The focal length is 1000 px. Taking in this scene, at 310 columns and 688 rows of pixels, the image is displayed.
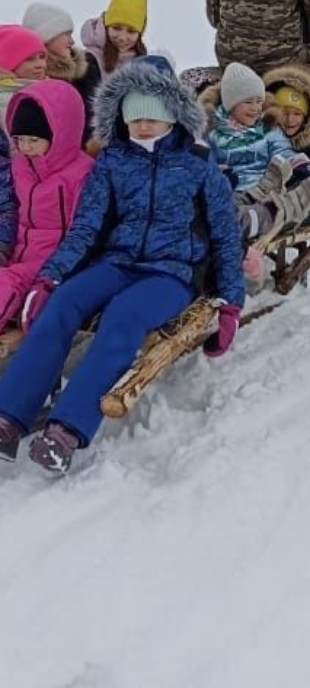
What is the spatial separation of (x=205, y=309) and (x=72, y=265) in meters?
0.51

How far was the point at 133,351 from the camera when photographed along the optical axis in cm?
337

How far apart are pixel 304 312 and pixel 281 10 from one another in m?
1.52

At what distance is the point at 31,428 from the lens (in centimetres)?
348

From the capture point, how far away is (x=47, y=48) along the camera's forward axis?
4635 mm

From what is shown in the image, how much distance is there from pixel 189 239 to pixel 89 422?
83cm

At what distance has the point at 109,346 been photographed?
3348mm

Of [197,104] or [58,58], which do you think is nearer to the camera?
[197,104]

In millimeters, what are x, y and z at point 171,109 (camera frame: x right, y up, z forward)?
(55, 843, 3553)

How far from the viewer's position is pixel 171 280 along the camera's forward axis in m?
3.61

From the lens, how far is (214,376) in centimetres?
410

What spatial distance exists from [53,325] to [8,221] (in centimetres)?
64

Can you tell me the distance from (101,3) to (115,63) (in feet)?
41.4

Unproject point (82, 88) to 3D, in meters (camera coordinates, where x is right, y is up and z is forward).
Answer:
(-0.37, 1.25, 4.83)

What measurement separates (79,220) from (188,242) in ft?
1.35

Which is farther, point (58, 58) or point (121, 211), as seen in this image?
point (58, 58)

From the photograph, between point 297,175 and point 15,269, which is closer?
point 15,269

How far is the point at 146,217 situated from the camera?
3.65m

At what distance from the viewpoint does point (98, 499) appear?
3318 mm

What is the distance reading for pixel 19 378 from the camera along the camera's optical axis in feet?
11.0

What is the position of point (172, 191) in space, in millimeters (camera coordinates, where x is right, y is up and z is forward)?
(63, 555, 3647)
